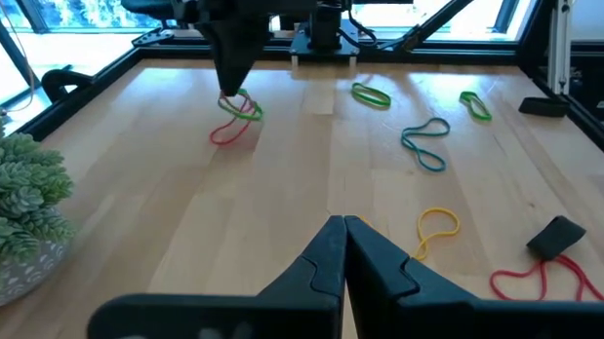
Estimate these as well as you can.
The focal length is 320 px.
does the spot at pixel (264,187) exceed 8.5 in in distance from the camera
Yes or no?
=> Yes.
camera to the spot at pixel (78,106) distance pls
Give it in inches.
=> Around 18.7 in.
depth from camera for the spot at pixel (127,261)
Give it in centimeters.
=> It's 27.2 cm away.
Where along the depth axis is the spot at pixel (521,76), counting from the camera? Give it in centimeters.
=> About 53.1 cm from the camera.
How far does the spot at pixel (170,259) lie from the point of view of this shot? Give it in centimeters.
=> Estimated at 27.3 cm.
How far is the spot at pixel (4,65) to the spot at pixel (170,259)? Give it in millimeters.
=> Roughly 3398 mm in a straight line.
